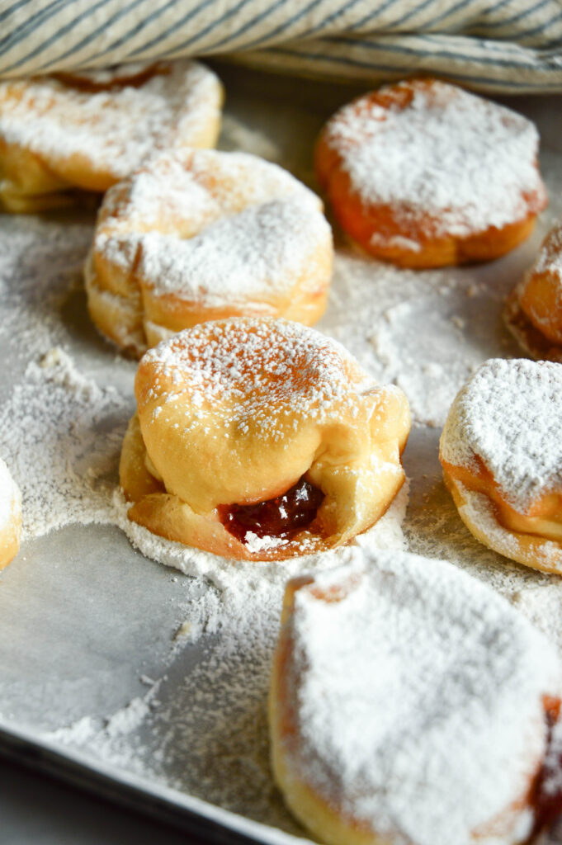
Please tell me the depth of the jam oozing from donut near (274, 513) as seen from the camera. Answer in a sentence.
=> The z-distance from the camera to the jam oozing from donut near (274, 513) is 341 mm.
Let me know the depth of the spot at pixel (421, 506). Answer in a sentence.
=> The spot at pixel (421, 506) has a depth from the camera of 356 mm.
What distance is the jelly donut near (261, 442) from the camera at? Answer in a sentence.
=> Measured from the camera, the jelly donut near (261, 442) is 327 mm away.
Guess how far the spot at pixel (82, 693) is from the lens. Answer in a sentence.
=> The spot at pixel (82, 693) is at a depth of 310 mm.
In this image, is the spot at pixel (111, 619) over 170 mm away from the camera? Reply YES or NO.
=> YES
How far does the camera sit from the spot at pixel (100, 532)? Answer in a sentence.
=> Seen from the camera, the spot at pixel (100, 532) lies at a depth of 349 mm.
